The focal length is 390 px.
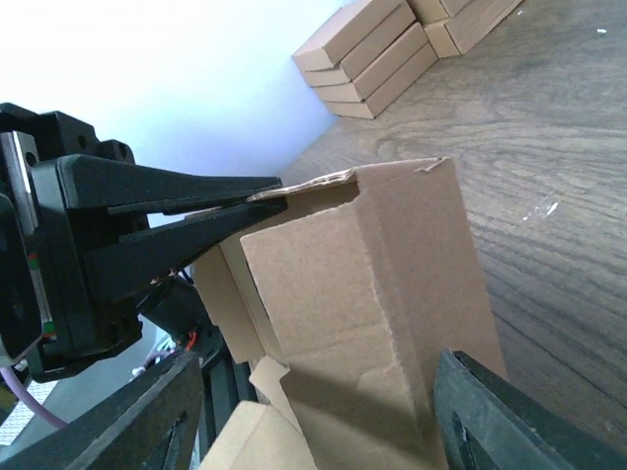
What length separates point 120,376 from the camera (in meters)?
0.544

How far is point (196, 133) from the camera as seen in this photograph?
0.707 metres

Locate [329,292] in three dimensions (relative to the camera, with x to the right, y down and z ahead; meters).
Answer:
(0.004, 0.014, 0.090)

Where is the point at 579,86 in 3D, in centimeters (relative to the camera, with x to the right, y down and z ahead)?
(23.1, -12.9, 33.2)

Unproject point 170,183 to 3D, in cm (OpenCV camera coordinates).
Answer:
(-5.4, -1.9, 14.4)

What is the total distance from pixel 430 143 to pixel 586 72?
0.150m

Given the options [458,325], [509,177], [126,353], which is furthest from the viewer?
[126,353]

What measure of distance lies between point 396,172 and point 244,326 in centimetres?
17.8

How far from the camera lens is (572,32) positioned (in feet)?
1.305

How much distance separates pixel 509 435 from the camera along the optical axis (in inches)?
2.57

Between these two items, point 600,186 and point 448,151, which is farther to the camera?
point 448,151

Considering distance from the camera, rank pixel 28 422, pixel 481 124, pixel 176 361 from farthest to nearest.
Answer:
pixel 28 422, pixel 481 124, pixel 176 361

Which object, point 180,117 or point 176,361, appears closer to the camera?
point 176,361

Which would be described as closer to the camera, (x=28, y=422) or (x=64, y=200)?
(x=64, y=200)

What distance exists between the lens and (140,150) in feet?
2.250

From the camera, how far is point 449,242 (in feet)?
0.360

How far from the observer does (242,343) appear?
25.0 centimetres

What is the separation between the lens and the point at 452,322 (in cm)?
10.6

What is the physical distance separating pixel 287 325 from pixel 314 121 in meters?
0.714

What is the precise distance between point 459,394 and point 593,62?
386 millimetres

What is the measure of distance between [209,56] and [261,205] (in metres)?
0.619

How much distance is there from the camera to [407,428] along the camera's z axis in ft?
0.306

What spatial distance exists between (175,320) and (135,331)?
0.295 metres
